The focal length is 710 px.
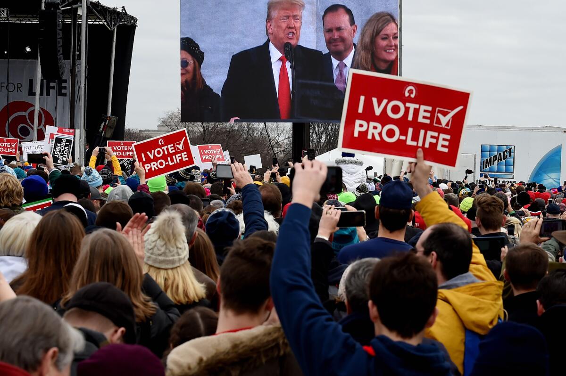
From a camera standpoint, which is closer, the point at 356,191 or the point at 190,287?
the point at 190,287

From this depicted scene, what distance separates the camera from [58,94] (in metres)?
30.6

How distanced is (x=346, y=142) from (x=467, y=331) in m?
1.77

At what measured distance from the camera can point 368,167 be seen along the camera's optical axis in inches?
1018

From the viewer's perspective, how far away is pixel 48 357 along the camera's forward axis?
6.30ft

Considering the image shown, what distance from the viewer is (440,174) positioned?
31.1 meters

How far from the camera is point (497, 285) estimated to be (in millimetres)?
3053

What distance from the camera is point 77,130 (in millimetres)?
30688

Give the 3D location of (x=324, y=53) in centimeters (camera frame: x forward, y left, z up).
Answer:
(2267, -132, 432)

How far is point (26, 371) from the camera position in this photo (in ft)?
5.99

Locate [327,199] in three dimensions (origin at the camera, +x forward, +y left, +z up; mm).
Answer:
(7812, -486, -122)

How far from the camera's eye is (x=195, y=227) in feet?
14.9

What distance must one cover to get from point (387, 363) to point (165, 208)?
120 inches

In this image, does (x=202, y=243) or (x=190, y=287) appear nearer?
(x=190, y=287)

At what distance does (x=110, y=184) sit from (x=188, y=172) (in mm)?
2195

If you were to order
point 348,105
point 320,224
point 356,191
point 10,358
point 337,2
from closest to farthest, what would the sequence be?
point 10,358
point 320,224
point 348,105
point 356,191
point 337,2

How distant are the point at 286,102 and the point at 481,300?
20023mm

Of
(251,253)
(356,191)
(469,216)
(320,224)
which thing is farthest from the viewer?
(356,191)

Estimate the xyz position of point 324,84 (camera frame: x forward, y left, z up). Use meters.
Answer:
(22.62, -1.32, 3.32)

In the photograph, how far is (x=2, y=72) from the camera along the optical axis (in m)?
30.3

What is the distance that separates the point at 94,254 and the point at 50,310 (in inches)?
50.2

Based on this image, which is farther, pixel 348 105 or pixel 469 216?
pixel 469 216

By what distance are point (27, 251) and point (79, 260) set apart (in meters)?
0.65
